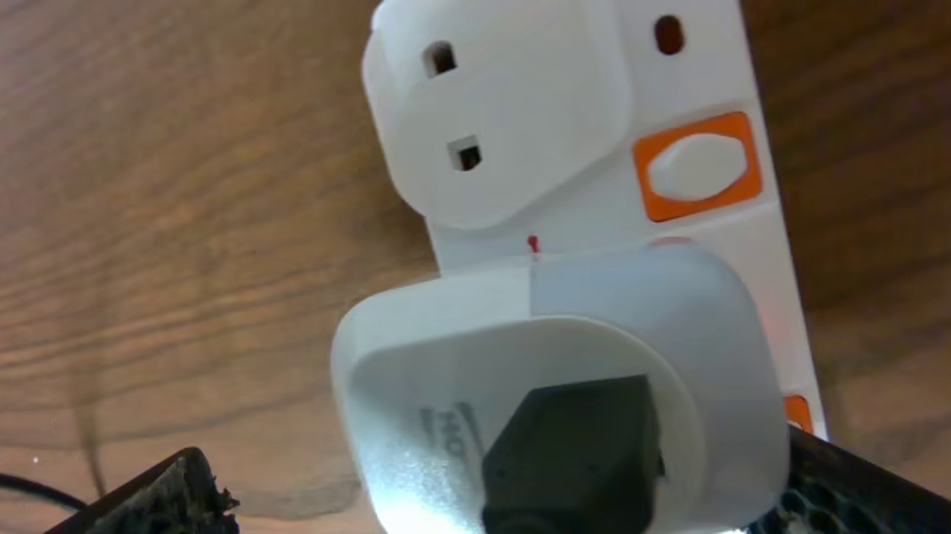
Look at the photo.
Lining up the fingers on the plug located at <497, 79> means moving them 0.3 in right and 2.6 in up.
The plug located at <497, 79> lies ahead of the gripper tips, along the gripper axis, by 1.2 in.
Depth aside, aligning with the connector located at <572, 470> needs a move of 0.4 in right and 1.4 in up.
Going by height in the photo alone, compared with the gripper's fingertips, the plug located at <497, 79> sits higher.
